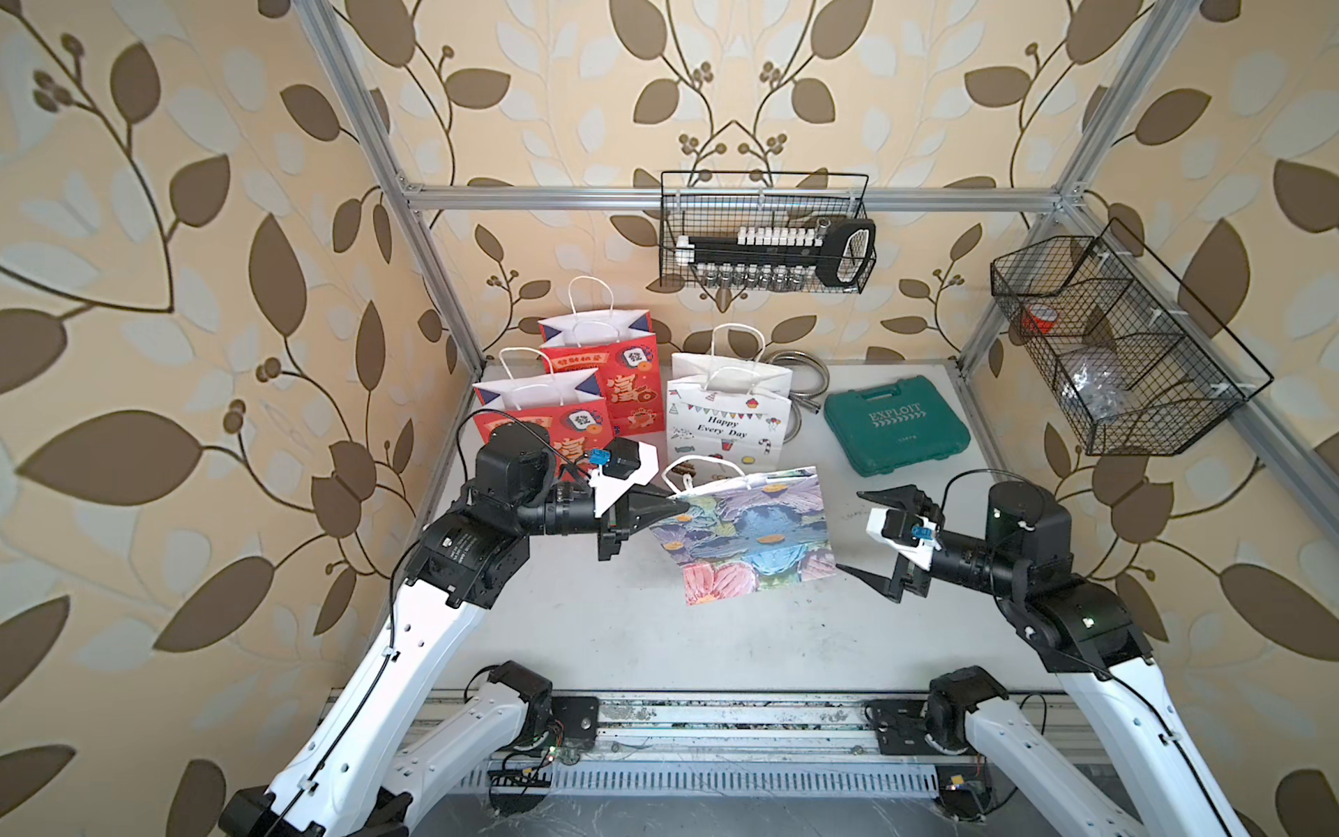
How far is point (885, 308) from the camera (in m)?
1.13
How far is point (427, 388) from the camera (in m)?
1.07
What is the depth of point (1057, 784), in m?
0.54
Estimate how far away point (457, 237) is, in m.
1.02
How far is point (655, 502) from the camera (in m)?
0.55
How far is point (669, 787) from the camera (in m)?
0.71
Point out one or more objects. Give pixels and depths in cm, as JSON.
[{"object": "black socket set holder", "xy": [833, 252], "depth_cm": 84.9}, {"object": "clear plastic bag", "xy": [1101, 390], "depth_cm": 72.0}]
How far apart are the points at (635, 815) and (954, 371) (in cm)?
110.8
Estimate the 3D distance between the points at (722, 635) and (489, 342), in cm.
85.5
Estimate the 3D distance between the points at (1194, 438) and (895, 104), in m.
0.64
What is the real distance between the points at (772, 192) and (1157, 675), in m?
0.83
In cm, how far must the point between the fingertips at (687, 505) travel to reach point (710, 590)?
18.2
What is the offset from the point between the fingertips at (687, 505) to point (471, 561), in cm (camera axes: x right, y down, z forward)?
-18.9, 2.6, -13.3
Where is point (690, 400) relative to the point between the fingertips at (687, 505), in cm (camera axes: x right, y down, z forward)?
0.4, -12.8, 27.1
